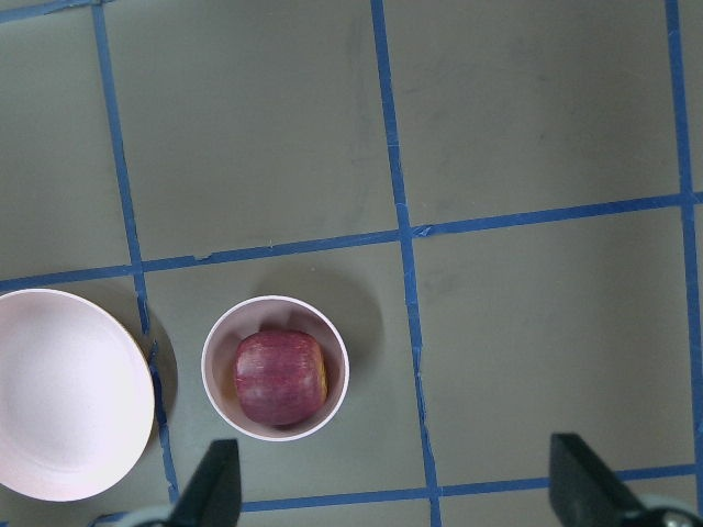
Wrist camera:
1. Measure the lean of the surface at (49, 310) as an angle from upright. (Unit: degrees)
61
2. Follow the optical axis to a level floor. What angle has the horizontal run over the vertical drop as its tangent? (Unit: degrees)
8
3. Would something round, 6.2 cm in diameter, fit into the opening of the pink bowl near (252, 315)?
Yes
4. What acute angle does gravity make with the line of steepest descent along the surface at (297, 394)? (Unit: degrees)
73
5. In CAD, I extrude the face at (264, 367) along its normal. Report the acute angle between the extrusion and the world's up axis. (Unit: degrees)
12
